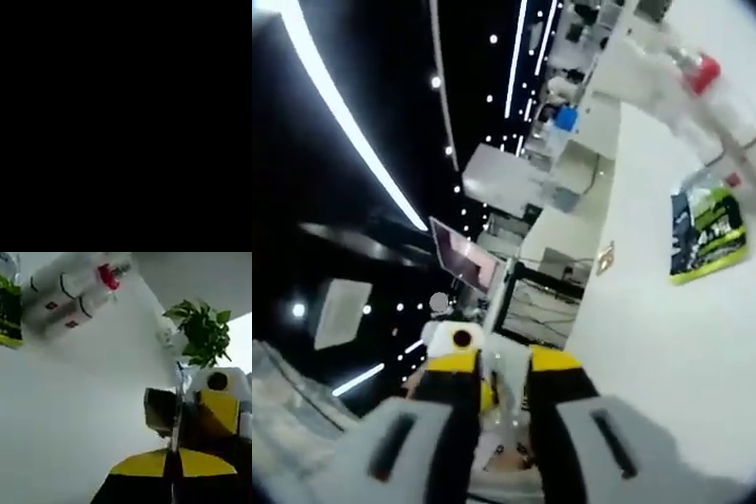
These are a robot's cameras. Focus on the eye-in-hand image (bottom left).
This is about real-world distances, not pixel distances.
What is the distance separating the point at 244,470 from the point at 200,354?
0.944 m

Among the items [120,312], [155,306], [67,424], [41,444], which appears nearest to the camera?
[41,444]

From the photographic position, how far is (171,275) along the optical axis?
2777 mm

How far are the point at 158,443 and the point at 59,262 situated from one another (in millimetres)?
482

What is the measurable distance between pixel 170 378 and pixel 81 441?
74.8cm

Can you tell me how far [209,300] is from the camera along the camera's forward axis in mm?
2543

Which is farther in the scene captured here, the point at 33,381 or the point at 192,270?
the point at 192,270

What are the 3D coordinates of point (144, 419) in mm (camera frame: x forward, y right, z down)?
(577, 42, 102)

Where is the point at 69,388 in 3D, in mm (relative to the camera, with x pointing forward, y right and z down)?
(357, -86, 17)

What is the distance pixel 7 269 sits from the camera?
0.926ft

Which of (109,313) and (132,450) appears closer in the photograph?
(132,450)

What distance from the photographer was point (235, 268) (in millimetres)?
2454

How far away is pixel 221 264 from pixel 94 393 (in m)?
2.815

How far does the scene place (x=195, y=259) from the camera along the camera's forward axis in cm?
267.2

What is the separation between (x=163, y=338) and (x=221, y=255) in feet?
7.136

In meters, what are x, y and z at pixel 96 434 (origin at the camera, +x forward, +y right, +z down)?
(0.375, -0.048, 0.090)

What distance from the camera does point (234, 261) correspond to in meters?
2.470

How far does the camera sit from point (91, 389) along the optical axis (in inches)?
16.35

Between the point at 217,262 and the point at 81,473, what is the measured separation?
9.756ft

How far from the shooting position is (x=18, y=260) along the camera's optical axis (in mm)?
321

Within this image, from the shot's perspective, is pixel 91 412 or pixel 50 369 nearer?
pixel 50 369

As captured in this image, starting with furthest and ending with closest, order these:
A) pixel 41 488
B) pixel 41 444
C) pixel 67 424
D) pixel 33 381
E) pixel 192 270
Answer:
pixel 192 270 → pixel 67 424 → pixel 33 381 → pixel 41 444 → pixel 41 488

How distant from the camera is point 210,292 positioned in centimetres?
255.1
